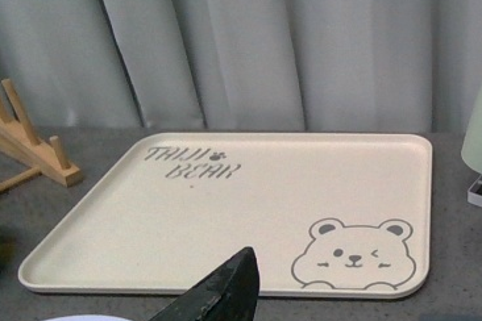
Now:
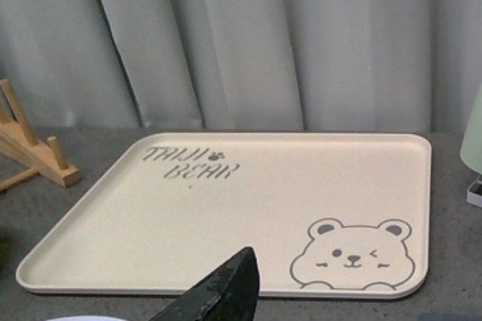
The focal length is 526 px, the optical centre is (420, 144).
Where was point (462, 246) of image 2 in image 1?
[463, 246]
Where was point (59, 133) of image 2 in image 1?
[61, 133]
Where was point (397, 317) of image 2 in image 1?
[398, 317]
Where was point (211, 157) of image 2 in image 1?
[212, 157]
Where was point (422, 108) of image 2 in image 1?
[423, 108]
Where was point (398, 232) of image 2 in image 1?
[399, 232]
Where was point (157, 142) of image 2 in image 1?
[158, 142]
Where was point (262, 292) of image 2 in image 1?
[263, 292]
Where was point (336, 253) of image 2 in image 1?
[337, 253]
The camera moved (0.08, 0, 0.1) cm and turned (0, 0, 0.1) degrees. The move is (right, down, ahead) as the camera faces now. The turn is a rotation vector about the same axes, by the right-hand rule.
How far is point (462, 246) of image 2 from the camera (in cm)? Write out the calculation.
Match in image 1: (463, 246)
Lens distortion: small
Without the rotation = (463, 246) rotated by (0, 0, -0.1) degrees = (463, 246)
Shift in x = 463 - 462 = 1 px, too small to triangulate
Depth ≈ 51.5 cm
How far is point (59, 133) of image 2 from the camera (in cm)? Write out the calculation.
Match in image 1: (61, 133)
Lens distortion: too large to triangulate
Depth ≈ 71.9 cm
